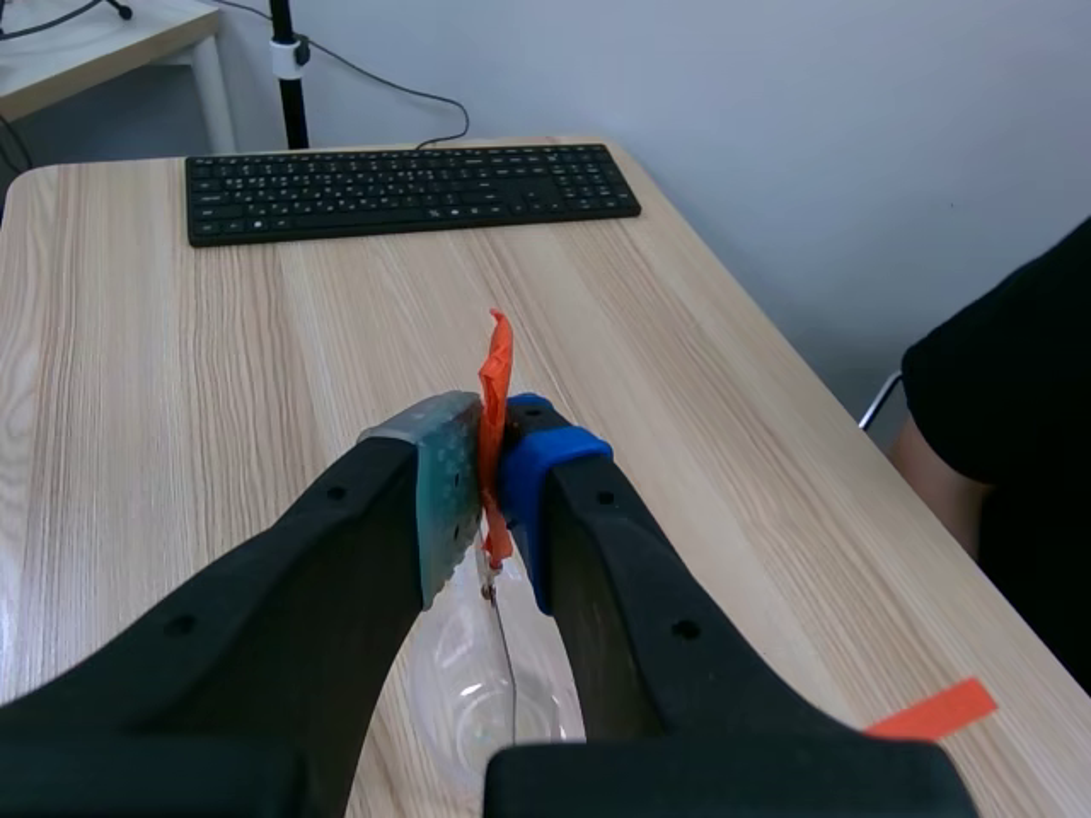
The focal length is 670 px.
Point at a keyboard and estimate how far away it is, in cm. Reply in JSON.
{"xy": [263, 196], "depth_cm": 59.1}
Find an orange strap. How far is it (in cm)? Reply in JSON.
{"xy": [486, 478], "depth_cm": 12.7}
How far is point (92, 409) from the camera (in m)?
0.44
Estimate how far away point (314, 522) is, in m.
0.08
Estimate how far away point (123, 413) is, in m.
0.44
